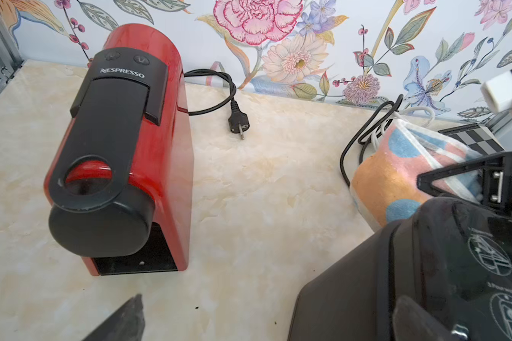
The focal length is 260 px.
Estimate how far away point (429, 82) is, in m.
0.639
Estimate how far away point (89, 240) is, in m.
0.176
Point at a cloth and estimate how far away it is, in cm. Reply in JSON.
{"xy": [415, 151], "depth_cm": 28.2}
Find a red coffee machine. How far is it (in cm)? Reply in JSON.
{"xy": [120, 171], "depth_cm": 16.0}
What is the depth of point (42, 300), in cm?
27.2
